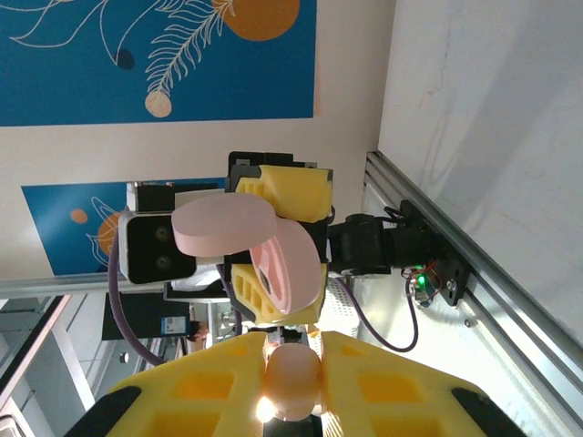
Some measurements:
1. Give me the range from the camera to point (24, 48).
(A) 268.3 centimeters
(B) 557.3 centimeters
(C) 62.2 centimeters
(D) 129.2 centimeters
(C) 62.2 centimeters
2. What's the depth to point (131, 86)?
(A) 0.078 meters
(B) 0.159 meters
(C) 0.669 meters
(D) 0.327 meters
(C) 0.669 meters
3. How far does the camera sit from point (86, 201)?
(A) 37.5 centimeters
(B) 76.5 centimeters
(B) 76.5 centimeters
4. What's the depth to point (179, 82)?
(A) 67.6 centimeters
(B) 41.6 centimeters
(A) 67.6 centimeters
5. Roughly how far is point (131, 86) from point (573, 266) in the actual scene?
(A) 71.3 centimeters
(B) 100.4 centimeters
(A) 71.3 centimeters
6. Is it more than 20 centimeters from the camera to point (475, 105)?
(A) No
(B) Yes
(B) Yes
